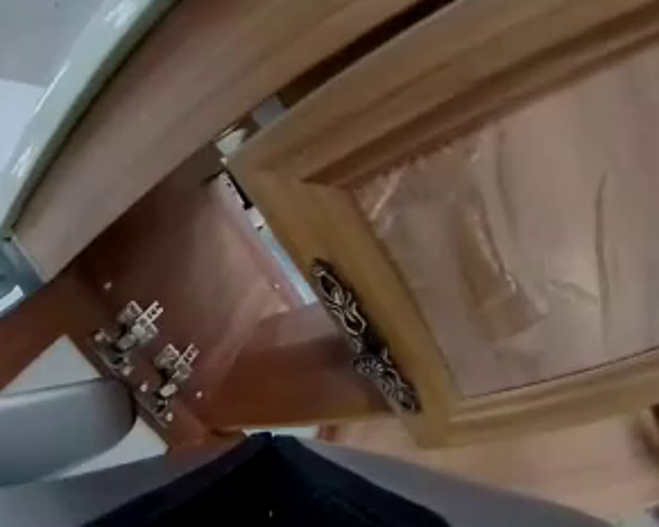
Input: Between the spot at (571, 444) and the ornate handle at pixel (363, 338), which is further from where the shot was taken?
Output: spot at (571, 444)
Input: From this vantage point, how far off is the spot at (361, 231), in metres? Round it. Number only.
Output: 0.17
Input: So how much further back is the spot at (168, 306) than the spot at (134, 121), then, in metres? Round it. Number only.
Output: 0.22
Input: Depth-wise, which is further back, the spot at (365, 385) or the spot at (363, 123)?
Output: spot at (365, 385)
Input: What's the range from the camera to the spot at (252, 139), in metres? Round it. Number only.
Output: 0.16
Input: Measure the spot at (363, 123) to the ornate handle at pixel (363, 338), straight line. I need it in metres. Round it. Number only.
Output: 0.12
